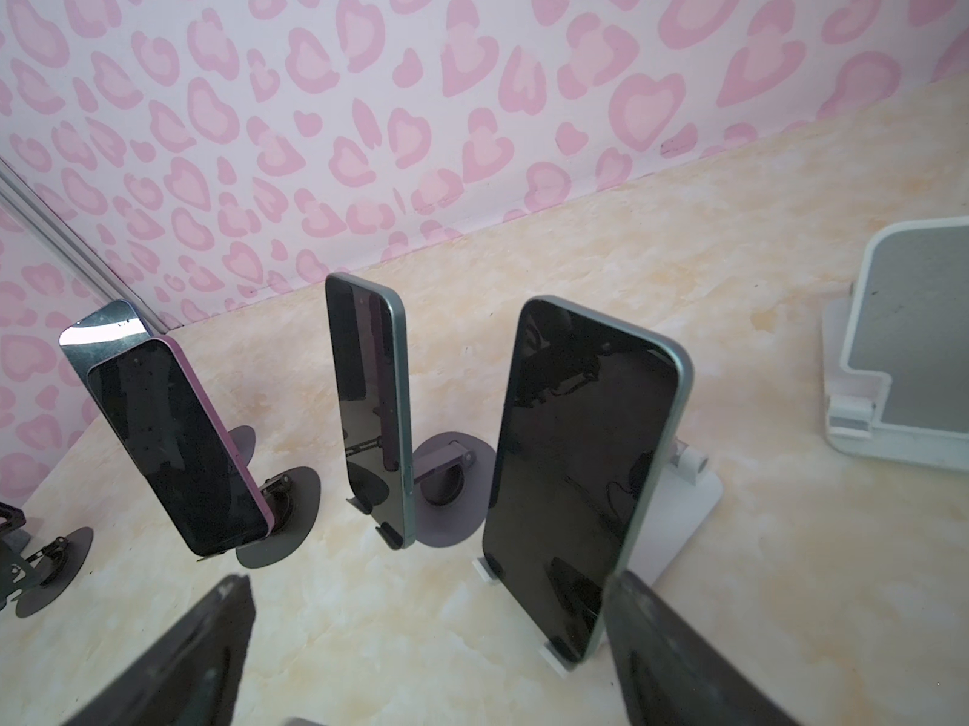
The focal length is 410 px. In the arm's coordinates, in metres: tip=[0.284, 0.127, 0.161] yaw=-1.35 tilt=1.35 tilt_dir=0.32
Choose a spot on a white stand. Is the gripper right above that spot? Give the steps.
White stand: pixel (688, 490)
Where the gripper would land: below the picture
Gap right in the picture ≈ 0.094 m
Gap up in the picture ≈ 0.085 m
Picture right, in the arm's axes = (cos(yaw), sin(yaw)) = (cos(-1.35), sin(-1.35)) = (0.219, -0.976)
Picture up, in the arm's axes = (-sin(yaw), cos(yaw)) = (0.976, 0.219)
Move = gap right × picture right + gap up × picture up = 0.094 × (0.219, -0.976) + 0.085 × (0.976, 0.219) = (0.104, -0.073) m
Goal = tip + move = (0.284, 0.127) + (0.104, -0.073) = (0.388, 0.054) m
Distance to move = √(0.104² + (-0.073)²) = 0.127 m
Lined up (within 0.02 m)? 0.127 ≥ 0.02, so no
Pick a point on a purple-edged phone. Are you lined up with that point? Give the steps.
Purple-edged phone: pixel (147, 391)
Where the gripper would land: below the picture
Gap right in the picture ≈ -0.197 m
Gap up in the picture ≈ 0.153 m
Picture right, in the arm's axes = (cos(yaw), sin(yaw)) = (cos(-1.35), sin(-1.35)) = (0.219, -0.976)
Picture up, in the arm's axes = (-sin(yaw), cos(yaw)) = (0.976, 0.219)
Move = gap right × picture right + gap up × picture up = -0.197 × (0.219, -0.976) + 0.153 × (0.976, 0.219) = (0.106, 0.226) m
Goal = tip + move = (0.284, 0.127) + (0.106, 0.226) = (0.390, 0.353) m
Distance to move = √(0.106² + 0.226²) = 0.250 m
Lined up (within 0.02 m)? 0.250 ≥ 0.02, so no
